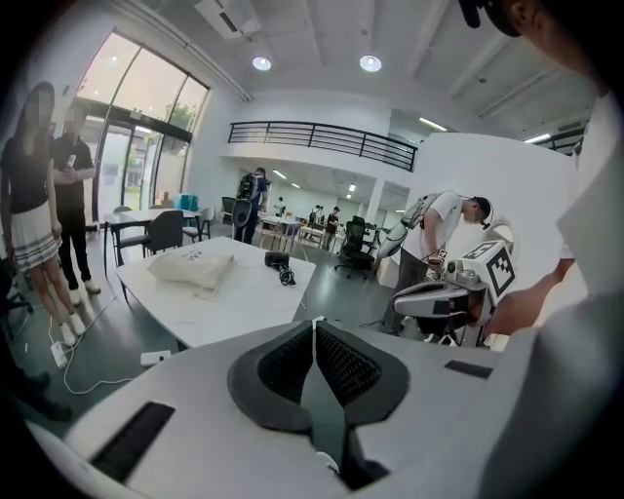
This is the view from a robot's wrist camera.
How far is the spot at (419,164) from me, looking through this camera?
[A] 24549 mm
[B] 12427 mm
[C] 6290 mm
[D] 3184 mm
[D]
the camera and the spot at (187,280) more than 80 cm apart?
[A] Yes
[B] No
[B]
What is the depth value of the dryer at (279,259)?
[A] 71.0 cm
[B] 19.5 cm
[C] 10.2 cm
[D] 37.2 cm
[A]
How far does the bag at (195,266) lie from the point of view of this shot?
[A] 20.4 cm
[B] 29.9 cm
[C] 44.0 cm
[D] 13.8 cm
[C]
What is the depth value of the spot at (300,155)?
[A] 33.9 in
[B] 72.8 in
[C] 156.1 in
[C]
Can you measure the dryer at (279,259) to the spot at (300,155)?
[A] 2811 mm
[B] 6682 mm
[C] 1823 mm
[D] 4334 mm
[D]
